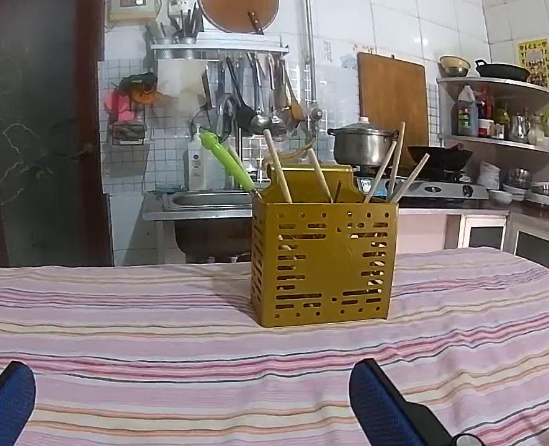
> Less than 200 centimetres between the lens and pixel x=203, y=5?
yes
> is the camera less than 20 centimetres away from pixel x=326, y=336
no
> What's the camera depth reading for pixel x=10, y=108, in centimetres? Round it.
around 137 centimetres
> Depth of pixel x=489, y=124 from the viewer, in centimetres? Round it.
around 184 centimetres
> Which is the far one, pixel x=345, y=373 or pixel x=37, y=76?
pixel x=37, y=76
